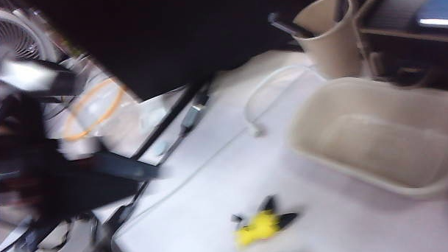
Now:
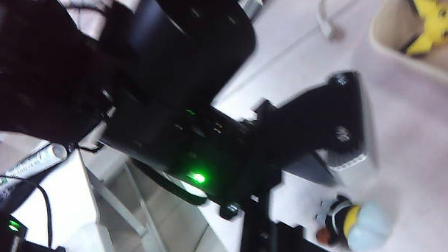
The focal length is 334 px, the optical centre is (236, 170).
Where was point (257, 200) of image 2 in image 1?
moved
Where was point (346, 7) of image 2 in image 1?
[266, 111]
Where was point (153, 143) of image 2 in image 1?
moved
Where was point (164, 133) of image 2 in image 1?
moved
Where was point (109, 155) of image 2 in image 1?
[72, 250]
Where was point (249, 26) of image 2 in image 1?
moved
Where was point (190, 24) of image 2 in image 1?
moved
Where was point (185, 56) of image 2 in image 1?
moved
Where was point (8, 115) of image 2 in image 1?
moved
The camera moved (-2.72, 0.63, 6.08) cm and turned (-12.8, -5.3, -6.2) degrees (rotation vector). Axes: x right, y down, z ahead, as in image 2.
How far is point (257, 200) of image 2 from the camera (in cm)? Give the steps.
Same point in image 1: it moved, so can't triangulate
Depth ≈ 22.8 cm
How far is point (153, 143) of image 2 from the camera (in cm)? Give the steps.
Same point in image 1: it moved, so can't triangulate
Depth ≈ 19.6 cm
